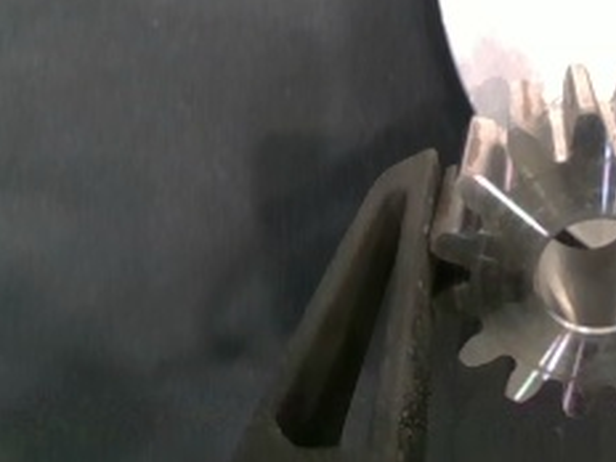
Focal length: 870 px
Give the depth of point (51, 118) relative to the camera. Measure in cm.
17.6

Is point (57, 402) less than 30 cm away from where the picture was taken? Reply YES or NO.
YES.

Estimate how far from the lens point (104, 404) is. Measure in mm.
203

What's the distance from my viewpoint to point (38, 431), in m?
0.210

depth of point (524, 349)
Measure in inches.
4.2

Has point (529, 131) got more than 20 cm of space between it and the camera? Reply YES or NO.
NO.

